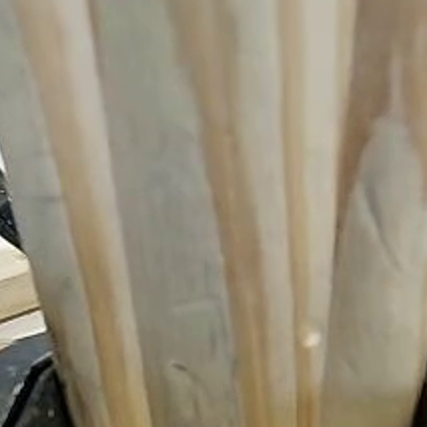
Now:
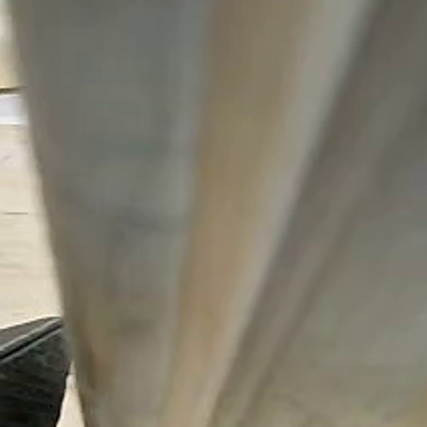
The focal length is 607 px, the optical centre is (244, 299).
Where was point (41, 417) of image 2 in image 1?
on the gripper
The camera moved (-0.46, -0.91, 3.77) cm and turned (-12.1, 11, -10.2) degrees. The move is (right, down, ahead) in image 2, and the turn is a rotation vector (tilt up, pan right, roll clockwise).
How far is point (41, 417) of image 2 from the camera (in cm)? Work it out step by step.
Match in image 1: it moves with the camera, so can't triangulate
Depth ≈ 8.2 cm
